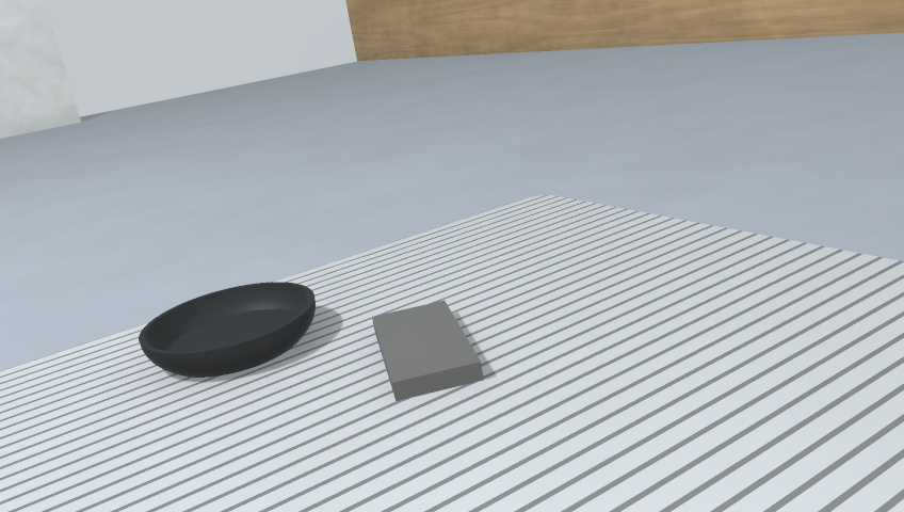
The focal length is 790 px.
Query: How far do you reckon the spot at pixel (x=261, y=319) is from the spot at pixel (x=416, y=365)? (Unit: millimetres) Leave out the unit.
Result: 101
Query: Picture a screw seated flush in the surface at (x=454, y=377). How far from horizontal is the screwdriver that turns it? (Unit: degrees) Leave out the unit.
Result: 0
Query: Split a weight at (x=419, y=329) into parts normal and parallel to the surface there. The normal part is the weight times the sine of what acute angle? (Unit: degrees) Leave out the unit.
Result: 90
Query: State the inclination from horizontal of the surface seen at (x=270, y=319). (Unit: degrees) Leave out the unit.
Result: 0
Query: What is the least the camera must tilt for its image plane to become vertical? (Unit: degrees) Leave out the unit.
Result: 18
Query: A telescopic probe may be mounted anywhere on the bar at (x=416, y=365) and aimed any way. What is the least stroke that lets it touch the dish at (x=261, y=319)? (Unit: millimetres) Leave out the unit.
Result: 24
